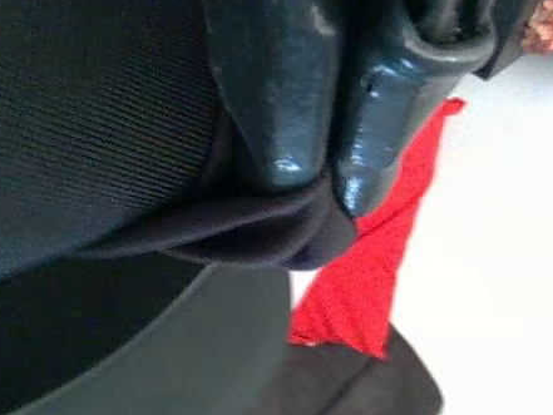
What's the distance from my viewpoint to the black garment at pixel [44, 104]?
a) 3.9 centimeters
b) 7.7 centimeters
c) 1.0 centimeters
d) 2.0 centimeters

b) 7.7 centimeters

How far from the camera would you say the surface at [300, 87] is?
a) 54.4 centimeters
b) 6.2 centimeters
c) 12.8 centimeters
d) 26.4 centimeters

b) 6.2 centimeters

Camera-to-surface at [31, 213] range?
a) 13.3 centimeters
b) 8.0 centimeters

b) 8.0 centimeters

